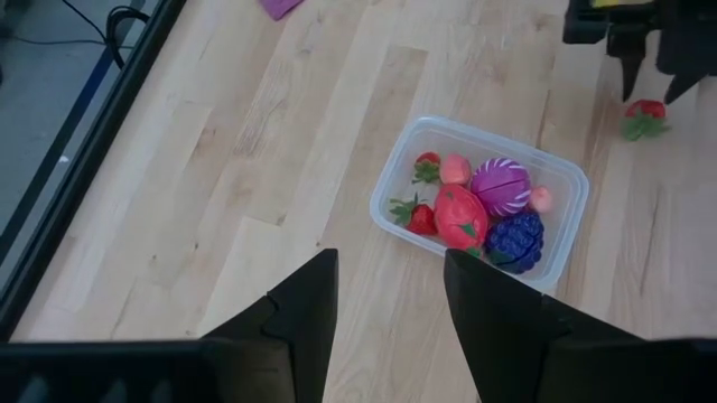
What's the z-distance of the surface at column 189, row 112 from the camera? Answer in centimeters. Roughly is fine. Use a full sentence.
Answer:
Relative to the camera, the surface at column 189, row 112 sits at a depth of 45 cm.
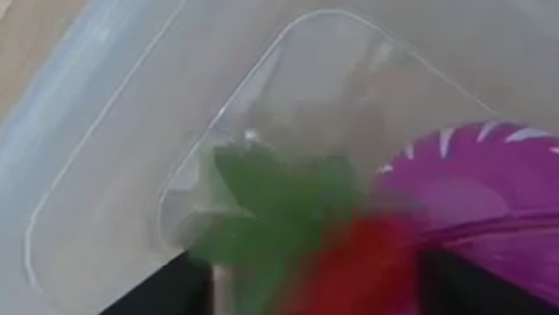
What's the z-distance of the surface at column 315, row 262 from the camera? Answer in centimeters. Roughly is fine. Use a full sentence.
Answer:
Relative to the camera, the surface at column 315, row 262 sits at a depth of 11 cm.
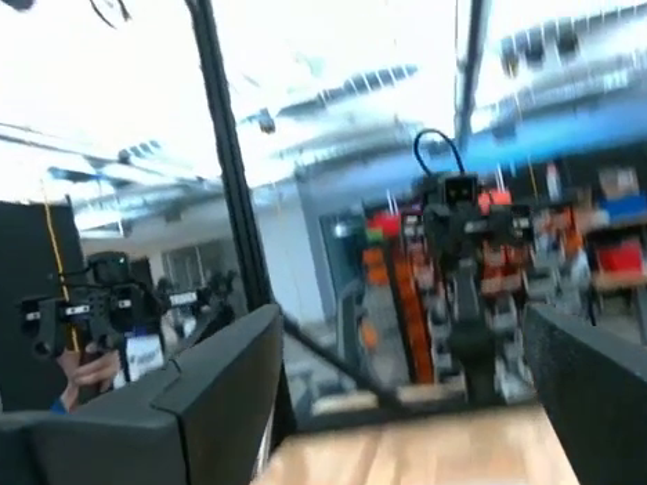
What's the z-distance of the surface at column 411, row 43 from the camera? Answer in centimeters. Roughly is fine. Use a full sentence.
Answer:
Relative to the camera, the surface at column 411, row 43 sits at a depth of 344 cm.
